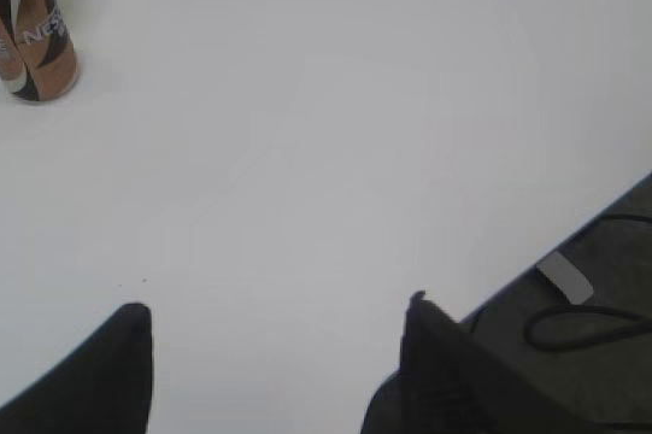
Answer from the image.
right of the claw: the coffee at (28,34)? no
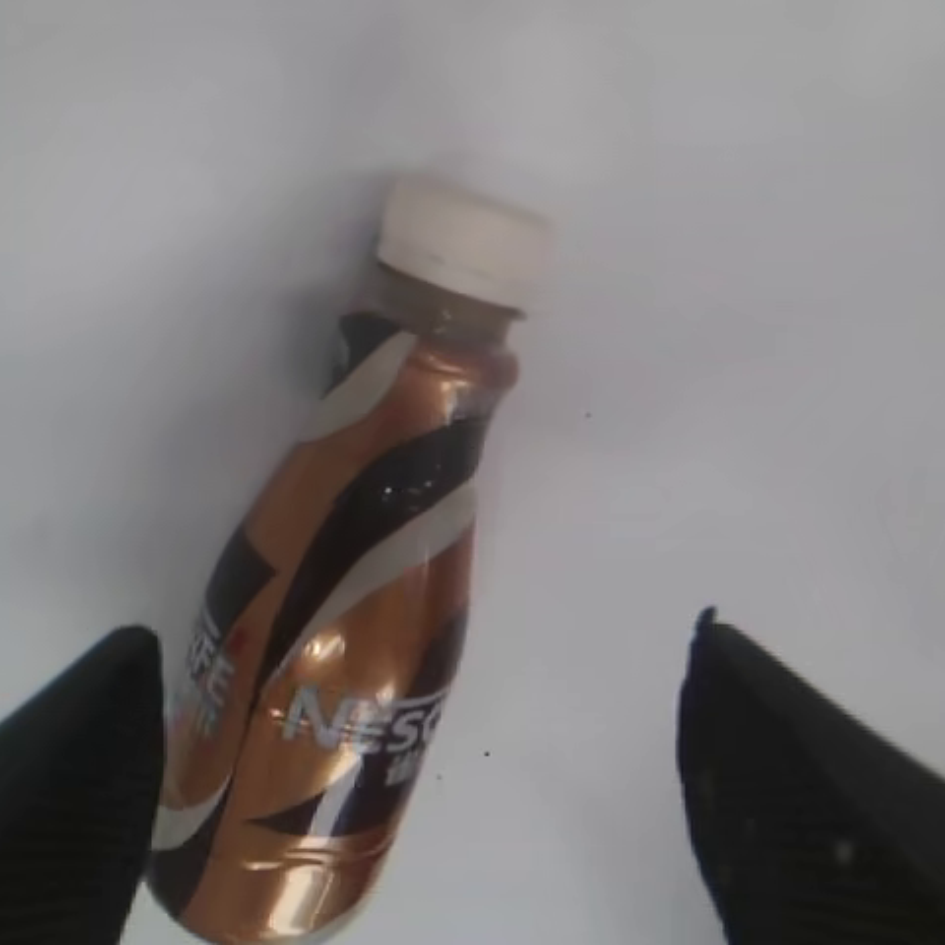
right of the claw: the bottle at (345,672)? no
